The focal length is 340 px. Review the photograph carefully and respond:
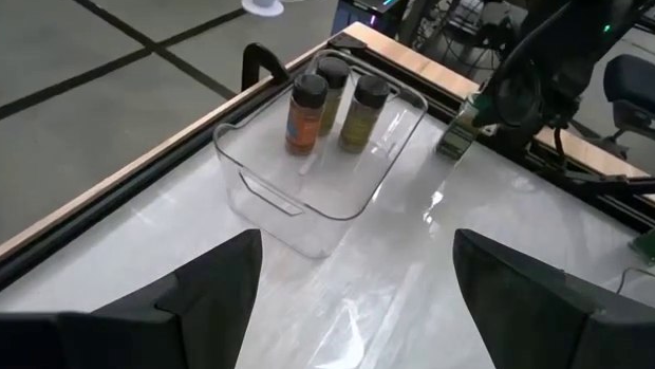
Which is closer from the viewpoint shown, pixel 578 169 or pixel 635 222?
pixel 635 222

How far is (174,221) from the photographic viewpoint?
389mm

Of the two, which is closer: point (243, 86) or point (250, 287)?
point (250, 287)

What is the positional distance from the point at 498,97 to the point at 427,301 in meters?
0.242

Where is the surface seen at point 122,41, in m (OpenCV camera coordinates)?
(-1.124, -0.780, 1.866)

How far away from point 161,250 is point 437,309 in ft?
1.033

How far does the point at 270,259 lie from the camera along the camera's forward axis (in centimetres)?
38.6

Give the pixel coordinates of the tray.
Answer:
(307, 195)

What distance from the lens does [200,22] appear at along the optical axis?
213.2 cm

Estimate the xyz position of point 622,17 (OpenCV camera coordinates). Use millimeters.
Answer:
(251, -142, 288)

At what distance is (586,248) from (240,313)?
57.9cm

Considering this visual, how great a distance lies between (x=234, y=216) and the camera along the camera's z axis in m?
0.411

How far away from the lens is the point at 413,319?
1.234 feet

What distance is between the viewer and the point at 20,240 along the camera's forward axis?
1.071ft

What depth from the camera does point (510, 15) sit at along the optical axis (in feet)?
1.236

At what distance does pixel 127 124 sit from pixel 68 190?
39.5cm

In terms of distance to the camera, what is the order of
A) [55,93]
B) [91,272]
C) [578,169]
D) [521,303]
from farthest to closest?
[55,93] > [578,169] > [91,272] > [521,303]

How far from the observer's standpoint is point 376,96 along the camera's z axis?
1.438 ft
